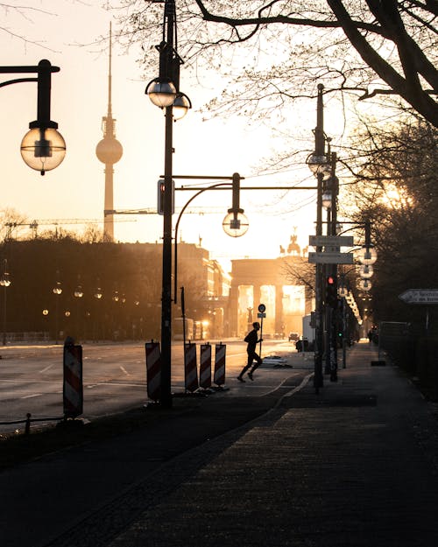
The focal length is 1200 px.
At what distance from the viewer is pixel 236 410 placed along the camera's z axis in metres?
22.3

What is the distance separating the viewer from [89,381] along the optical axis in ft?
114

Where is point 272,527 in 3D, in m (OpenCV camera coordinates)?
(0.37, 1.72, 8.14)

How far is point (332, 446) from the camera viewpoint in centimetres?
1426

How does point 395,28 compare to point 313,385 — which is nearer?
point 395,28

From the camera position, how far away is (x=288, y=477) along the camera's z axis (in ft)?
36.3

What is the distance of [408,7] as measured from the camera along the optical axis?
620 inches

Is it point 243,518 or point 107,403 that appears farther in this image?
point 107,403

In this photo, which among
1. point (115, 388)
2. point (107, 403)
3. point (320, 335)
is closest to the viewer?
point (107, 403)

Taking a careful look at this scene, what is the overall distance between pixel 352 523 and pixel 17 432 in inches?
365

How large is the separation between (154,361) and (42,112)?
11282 millimetres

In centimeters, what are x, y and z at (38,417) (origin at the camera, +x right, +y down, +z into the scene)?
(-317, 251, 2102)

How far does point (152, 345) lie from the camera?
23656mm

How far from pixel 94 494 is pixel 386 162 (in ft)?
31.6

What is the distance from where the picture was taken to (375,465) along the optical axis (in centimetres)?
1213

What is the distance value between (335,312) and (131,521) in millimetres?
40313

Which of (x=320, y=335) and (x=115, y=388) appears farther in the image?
(x=320, y=335)

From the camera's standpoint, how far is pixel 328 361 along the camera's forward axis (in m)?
43.7

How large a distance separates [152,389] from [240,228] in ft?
19.6

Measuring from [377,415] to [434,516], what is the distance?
11926 millimetres

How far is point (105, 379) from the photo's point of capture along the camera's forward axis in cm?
3594

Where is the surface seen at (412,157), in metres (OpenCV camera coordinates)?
(3.12, -1.88, 19.39)

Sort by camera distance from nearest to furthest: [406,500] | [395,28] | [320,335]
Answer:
[406,500] → [395,28] → [320,335]
